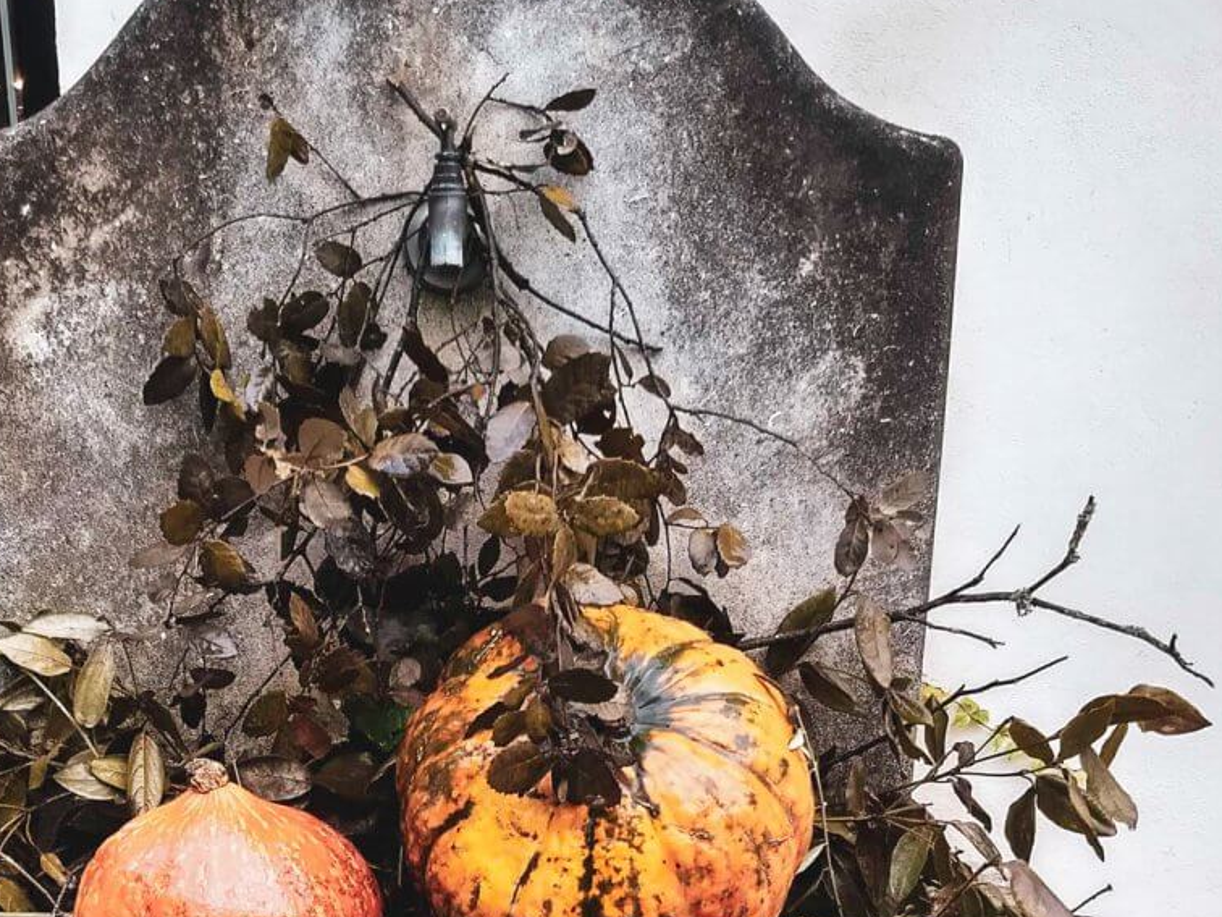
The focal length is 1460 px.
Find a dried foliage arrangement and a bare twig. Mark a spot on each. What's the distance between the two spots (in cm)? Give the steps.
Dried foliage arrangement: at (411, 583), depth ≈ 106.6 cm
Bare twig: at (1014, 597), depth ≈ 98.9 cm
Offset across the image ≈ 41.3 cm
Depth offset = 106.6 − 98.9 = 7.7 cm
Straight-line distance = √(offset across the image² + depth offset²) = √(41.3² + 7.7²) = 42.0 cm
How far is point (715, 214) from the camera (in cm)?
108.1
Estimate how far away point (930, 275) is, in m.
1.074
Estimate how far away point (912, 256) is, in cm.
107.2
